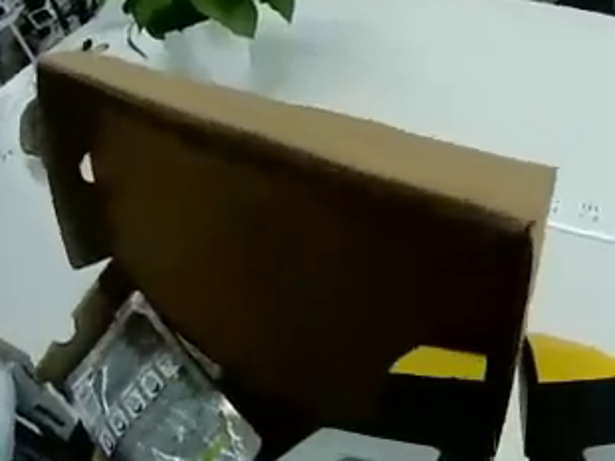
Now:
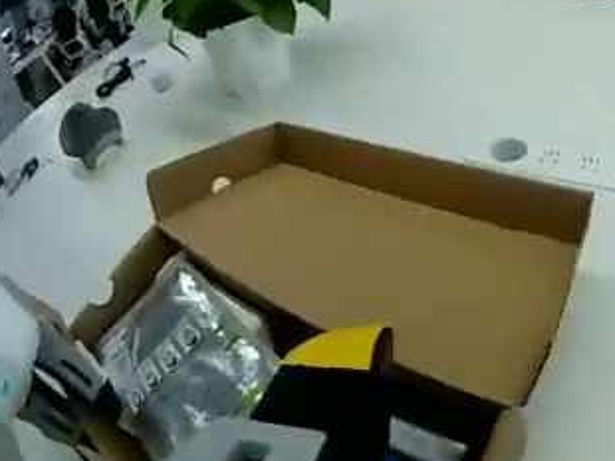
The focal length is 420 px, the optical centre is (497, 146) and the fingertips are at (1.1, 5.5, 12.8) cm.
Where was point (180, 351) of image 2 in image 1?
[145, 397]
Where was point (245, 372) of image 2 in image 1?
[209, 424]
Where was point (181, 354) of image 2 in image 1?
[146, 401]
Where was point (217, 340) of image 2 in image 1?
[179, 389]
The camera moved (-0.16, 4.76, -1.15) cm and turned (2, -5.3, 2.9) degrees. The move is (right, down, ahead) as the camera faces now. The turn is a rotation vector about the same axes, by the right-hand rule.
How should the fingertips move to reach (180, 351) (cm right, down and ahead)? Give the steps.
Same point in image 1: (145, 397)
Lens distortion: too large to triangulate
Depth by eye ≈ 17.9 cm
Right of the camera ≈ -19.6 cm
Down from the camera ≈ 12.6 cm
From the fingertips = (right, down, depth) - fingertips = (-19.6, 12.6, 17.9) - (1.1, 5.5, 12.8) = (-20.7, 7.1, 5.1) cm
Would the fingertips close on that exact spot? no
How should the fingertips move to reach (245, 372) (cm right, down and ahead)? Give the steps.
Same point in image 1: (209, 424)
Lens distortion: too large to triangulate
Depth by eye ≈ 17.5 cm
Right of the camera ≈ -14.0 cm
Down from the camera ≈ 12.5 cm
From the fingertips = (right, down, depth) - fingertips = (-14.0, 12.5, 17.5) - (1.1, 5.5, 12.8) = (-15.1, 7.0, 4.7) cm
Would the fingertips close on that exact spot? no
